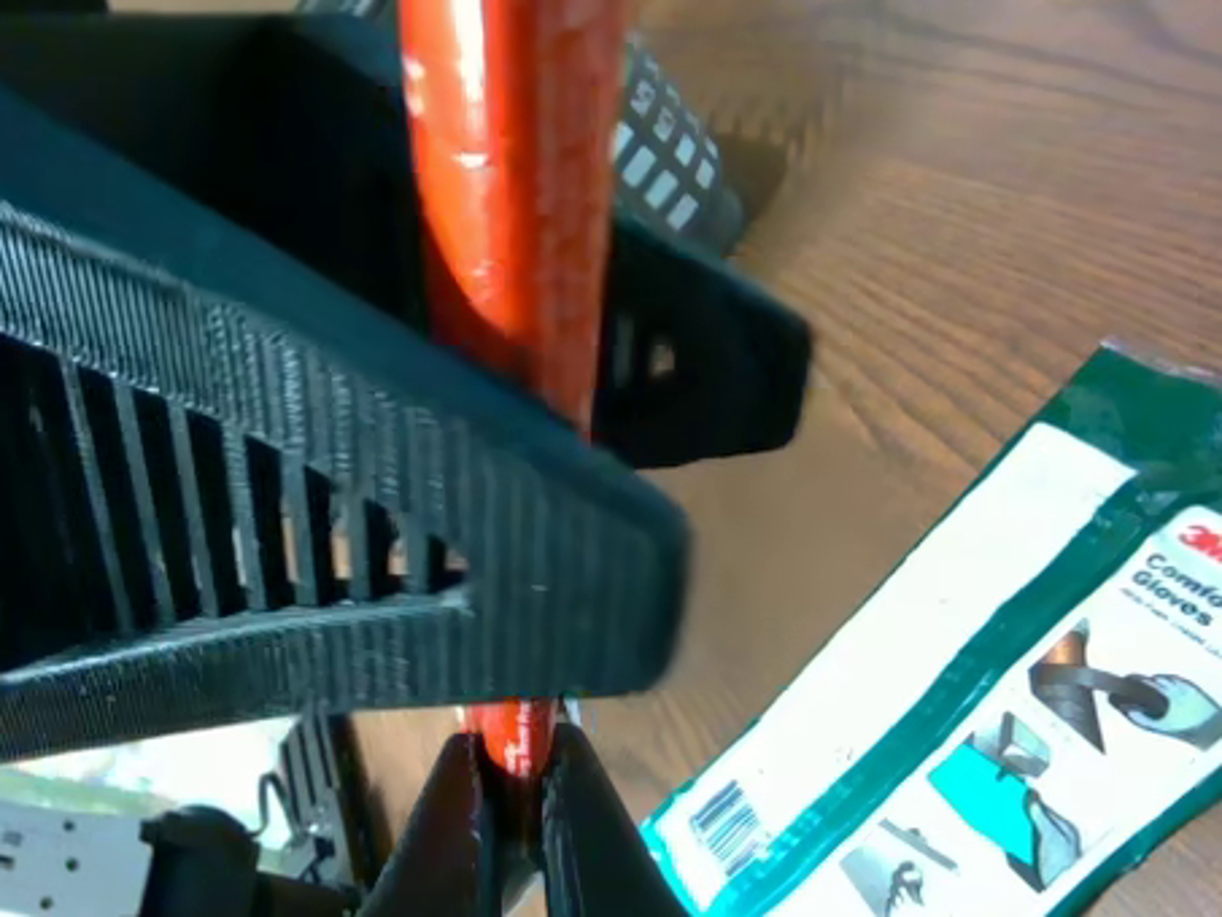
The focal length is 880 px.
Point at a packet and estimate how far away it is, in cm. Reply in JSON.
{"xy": [1107, 637], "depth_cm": 29.4}
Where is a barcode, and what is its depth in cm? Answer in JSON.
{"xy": [729, 826], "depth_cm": 37.3}
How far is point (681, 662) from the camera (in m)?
0.451
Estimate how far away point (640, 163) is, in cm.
52.0
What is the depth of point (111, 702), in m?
0.076
